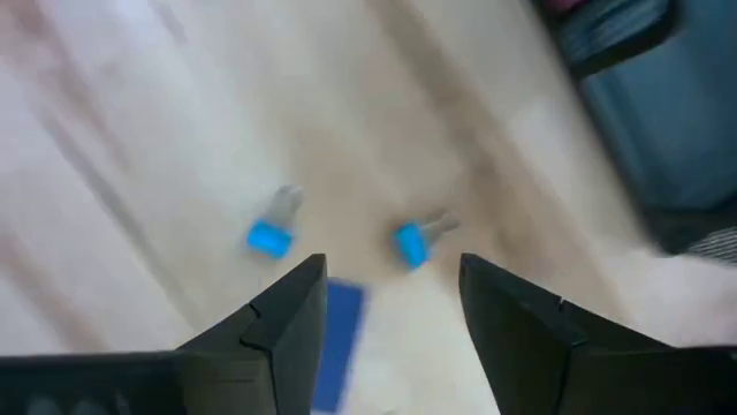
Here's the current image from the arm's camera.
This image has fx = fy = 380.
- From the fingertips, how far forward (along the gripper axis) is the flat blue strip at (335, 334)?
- around 23 mm
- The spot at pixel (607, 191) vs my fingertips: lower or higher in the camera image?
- higher
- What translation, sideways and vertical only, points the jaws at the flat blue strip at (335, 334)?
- left 23 mm and down 43 mm
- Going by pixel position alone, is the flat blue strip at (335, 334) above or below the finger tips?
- below
